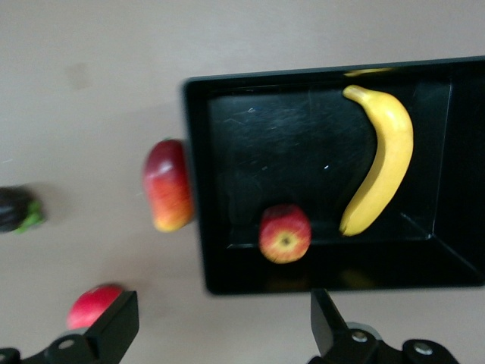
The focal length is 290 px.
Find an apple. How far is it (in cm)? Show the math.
Location: (286, 233)
Endpoints: (284, 204), (284, 263)
Apparent span = 263 - 204 = 59 px
Real span ~ 7.3 cm
Depth = focal length * real span / apparent span = 290 * 7.3 / 59 = 35.9 cm
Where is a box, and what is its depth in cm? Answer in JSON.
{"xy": [258, 145], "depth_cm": 38.6}
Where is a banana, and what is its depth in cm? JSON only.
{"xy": [383, 159], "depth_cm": 35.6}
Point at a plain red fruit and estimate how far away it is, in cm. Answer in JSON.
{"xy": [93, 305], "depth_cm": 41.0}
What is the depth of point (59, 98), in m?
0.379
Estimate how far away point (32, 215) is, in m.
0.409
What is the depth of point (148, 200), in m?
0.416
